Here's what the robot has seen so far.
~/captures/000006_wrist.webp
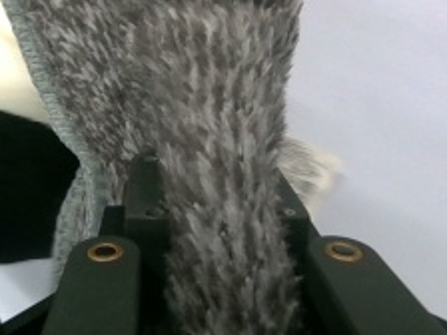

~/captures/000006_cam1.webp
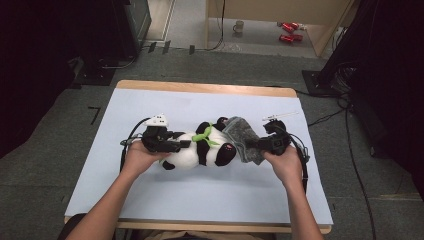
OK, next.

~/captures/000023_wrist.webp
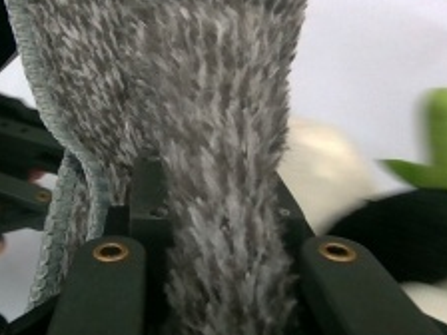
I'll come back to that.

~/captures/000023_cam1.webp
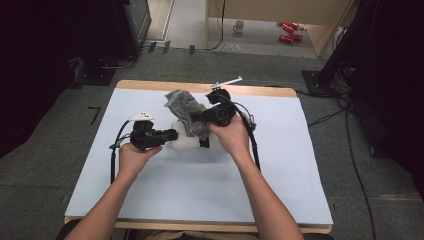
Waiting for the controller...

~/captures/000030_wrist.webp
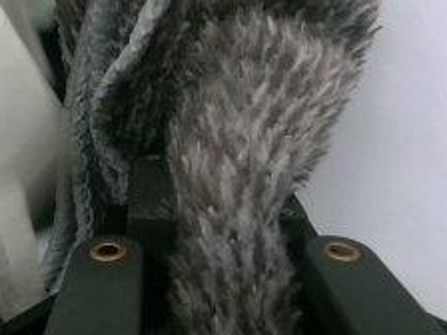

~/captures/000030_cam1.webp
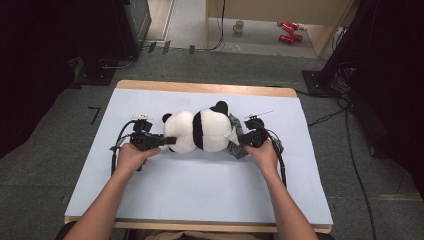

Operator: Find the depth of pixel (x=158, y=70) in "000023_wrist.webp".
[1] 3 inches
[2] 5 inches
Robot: 1
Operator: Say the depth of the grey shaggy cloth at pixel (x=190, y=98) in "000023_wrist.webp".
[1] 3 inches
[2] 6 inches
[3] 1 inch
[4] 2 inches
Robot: 1
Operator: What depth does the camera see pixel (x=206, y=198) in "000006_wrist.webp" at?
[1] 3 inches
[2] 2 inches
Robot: 1
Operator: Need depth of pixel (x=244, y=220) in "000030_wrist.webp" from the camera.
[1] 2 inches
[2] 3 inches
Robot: 2
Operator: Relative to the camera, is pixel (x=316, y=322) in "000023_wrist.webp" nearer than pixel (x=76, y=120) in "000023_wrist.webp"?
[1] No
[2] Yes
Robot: 2
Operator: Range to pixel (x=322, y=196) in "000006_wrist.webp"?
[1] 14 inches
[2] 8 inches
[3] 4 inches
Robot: 2
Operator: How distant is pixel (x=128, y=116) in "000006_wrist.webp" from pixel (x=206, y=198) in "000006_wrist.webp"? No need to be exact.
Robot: 2 inches
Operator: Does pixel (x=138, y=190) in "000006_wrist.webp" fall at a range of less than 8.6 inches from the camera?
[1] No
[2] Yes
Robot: 2
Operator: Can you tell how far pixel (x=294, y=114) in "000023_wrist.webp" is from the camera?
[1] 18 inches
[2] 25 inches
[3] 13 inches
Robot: 3
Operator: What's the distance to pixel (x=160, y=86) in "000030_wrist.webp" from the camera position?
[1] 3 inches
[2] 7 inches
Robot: 1
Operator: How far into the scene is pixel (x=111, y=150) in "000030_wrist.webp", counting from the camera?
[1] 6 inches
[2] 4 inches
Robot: 2
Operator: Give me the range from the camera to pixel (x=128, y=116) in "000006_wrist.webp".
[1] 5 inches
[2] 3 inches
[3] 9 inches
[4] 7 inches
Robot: 1
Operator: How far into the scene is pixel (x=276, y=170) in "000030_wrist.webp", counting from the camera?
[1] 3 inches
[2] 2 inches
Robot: 1
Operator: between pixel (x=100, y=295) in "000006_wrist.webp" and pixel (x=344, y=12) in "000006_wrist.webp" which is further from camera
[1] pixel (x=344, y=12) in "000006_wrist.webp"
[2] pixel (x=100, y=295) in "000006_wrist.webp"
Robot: 1
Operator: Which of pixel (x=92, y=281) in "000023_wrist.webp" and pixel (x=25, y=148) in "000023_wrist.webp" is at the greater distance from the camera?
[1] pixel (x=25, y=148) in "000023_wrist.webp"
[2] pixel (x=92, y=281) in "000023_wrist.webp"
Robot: 1
